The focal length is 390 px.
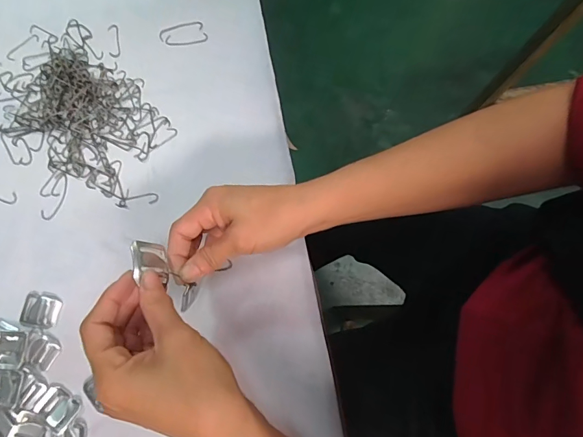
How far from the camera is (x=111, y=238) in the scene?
14.70 inches

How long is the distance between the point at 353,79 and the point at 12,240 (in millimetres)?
1355

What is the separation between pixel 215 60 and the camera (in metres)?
0.440

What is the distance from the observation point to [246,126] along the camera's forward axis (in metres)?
0.421

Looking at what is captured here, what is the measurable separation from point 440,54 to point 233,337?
1473 mm

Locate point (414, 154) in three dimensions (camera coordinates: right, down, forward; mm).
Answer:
(89, -47, 291)

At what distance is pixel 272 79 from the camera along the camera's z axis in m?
0.438

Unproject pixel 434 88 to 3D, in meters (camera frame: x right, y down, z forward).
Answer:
(0.497, -0.458, 1.408)

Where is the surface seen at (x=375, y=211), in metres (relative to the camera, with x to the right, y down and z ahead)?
(0.063, -0.006, 0.304)

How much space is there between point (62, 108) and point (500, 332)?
47.9 cm

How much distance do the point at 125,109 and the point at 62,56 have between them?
0.326ft

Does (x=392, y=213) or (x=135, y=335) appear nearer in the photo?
(x=135, y=335)

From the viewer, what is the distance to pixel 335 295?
1.184 metres

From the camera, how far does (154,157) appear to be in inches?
15.65

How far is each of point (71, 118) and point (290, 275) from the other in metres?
0.289

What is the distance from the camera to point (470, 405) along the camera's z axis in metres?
0.337

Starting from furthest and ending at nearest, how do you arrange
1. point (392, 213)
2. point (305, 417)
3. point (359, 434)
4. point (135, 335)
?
point (359, 434) > point (305, 417) > point (392, 213) > point (135, 335)

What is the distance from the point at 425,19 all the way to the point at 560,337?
1403mm

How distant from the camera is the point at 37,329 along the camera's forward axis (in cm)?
34.4

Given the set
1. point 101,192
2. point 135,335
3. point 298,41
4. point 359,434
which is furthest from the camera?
point 298,41

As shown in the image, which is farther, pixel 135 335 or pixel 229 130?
pixel 229 130

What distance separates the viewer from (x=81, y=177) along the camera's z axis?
38.5 centimetres

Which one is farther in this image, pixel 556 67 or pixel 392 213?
pixel 556 67
